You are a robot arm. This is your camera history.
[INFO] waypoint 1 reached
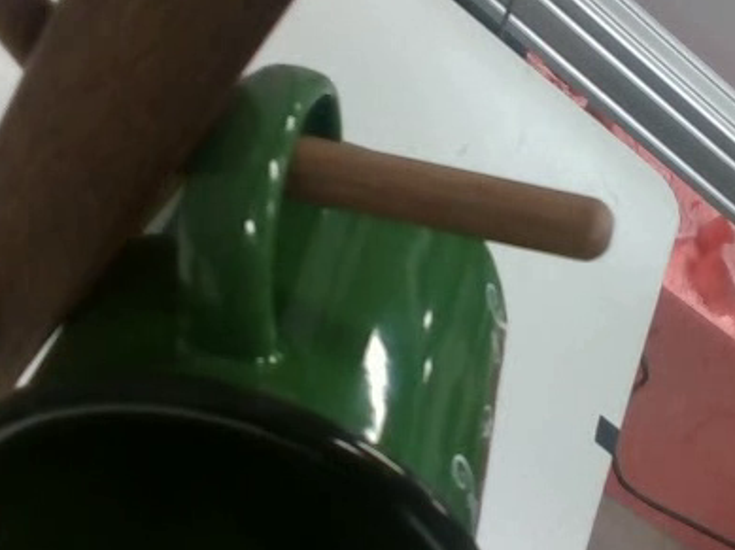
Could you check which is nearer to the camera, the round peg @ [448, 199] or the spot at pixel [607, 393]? the round peg @ [448, 199]
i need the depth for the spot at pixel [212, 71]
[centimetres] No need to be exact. approx. 14 centimetres
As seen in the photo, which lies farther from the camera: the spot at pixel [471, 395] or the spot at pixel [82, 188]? the spot at pixel [471, 395]
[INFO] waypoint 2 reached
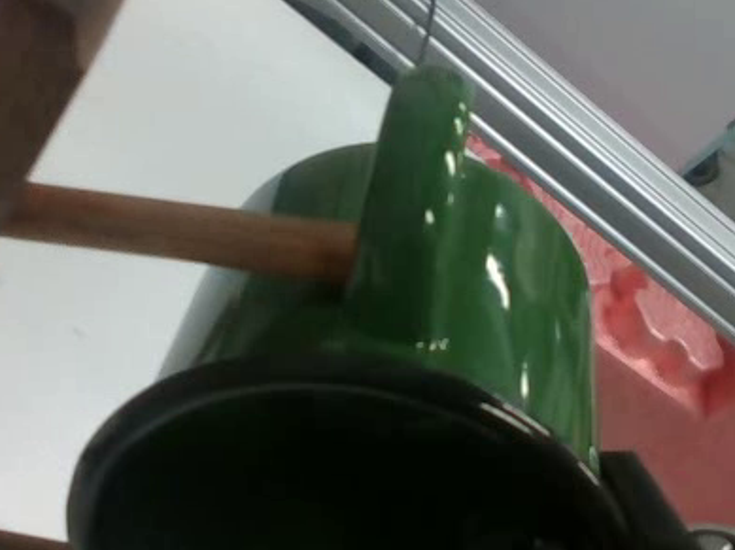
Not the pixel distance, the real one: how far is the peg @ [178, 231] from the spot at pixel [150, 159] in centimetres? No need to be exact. approx. 42 centimetres
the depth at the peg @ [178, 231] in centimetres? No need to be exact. approx. 18 centimetres
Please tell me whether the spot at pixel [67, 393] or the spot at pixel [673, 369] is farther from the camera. the spot at pixel [673, 369]
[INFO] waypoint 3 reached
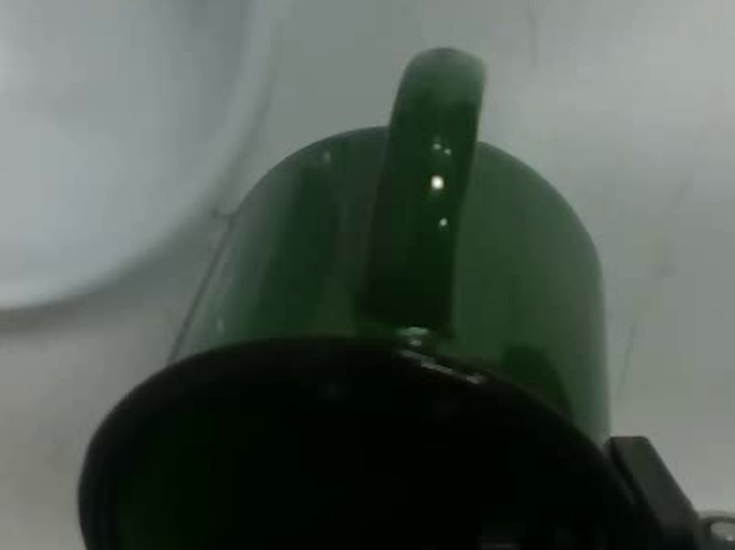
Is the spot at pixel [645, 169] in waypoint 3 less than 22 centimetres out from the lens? no
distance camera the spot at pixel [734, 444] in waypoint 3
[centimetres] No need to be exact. approx. 33 centimetres
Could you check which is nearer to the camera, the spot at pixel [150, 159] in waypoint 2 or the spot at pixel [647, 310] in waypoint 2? the spot at pixel [150, 159] in waypoint 2
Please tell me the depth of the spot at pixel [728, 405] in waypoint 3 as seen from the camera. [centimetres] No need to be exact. approx. 33 centimetres
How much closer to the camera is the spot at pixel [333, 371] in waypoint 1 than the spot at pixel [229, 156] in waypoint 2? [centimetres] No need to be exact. 45 centimetres
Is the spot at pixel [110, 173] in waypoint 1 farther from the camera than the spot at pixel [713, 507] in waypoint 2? no
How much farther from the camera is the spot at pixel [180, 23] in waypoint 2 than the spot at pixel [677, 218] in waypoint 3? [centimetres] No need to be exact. 34 centimetres
